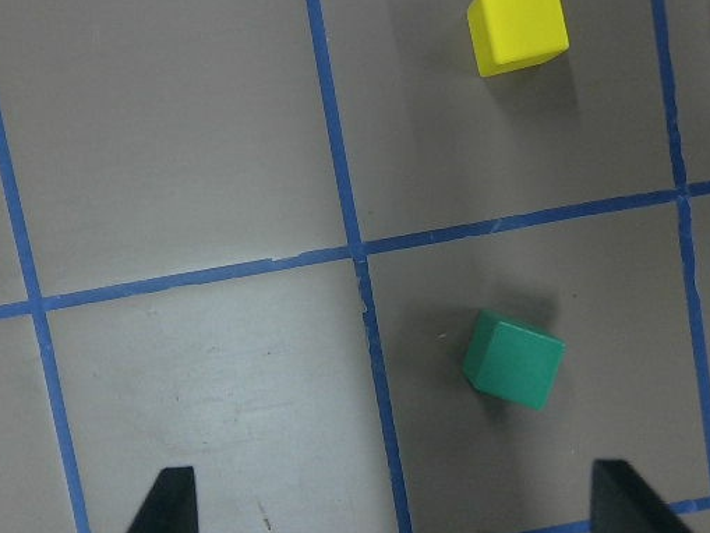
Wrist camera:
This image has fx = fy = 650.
the surface at (246, 240) depth estimate (mm):
471
distance from camera to the surface at (458, 505) (mm):
499
the surface at (349, 519) depth estimate (mm):
497
depth to the surface at (355, 89) (mm):
462
distance camera to the surface at (685, 23) (mm):
466
range to the surface at (142, 493) (mm):
489
